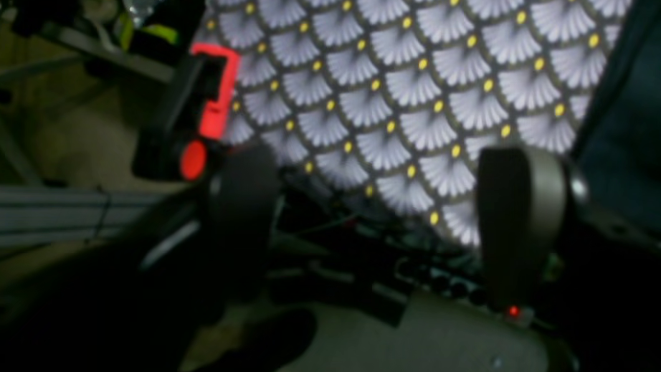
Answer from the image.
**Question:** In this photo, does the spot at (558, 118) lie less than 0.12 meters from the point the shot was taken from? Answer yes or no.
**Answer:** no

**Question:** How far are the spot at (308, 355) and the spot at (25, 138) from each other (m)?
**Answer:** about 1.225 meters

**Question:** What is the distance between the camera and the spot at (412, 331) (m)?
**Answer:** about 0.946 meters

**Question:** Depth estimate for the spot at (187, 76), please. I need it in m.
**Answer:** about 0.238 meters

**Question:** Pick the nearer of the spot at (25, 138) and the spot at (308, 355).
**Answer:** the spot at (308, 355)

**Question:** the camera and the spot at (134, 200) less than 0.8 meters apart? Answer yes or no.
**Answer:** yes

